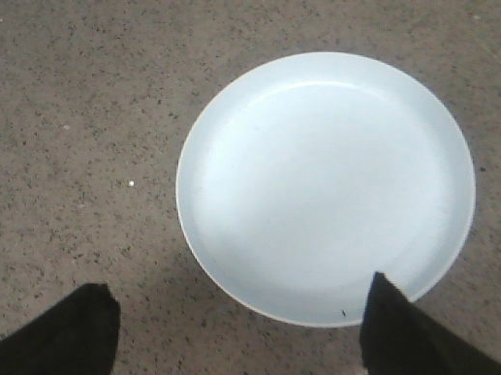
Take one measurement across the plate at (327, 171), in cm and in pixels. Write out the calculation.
Physical size ≈ 18.3 cm
Opposite edges: (188, 244), (461, 132)
Size in the image = sqrt((461 - 188)^2 + (244 - 132)^2) = 295 px
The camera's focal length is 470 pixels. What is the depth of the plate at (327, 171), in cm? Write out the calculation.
Distance = focal length * physical size / size in the image = 470 * 18.3 / 295 = 29.2 cm
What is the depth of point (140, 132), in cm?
34.2
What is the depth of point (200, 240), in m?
0.299
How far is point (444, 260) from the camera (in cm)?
27.8
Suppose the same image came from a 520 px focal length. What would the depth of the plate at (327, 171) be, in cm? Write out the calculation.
Distance = focal length * physical size / size in the image = 520 * 18.3 / 295 = 32.3 cm
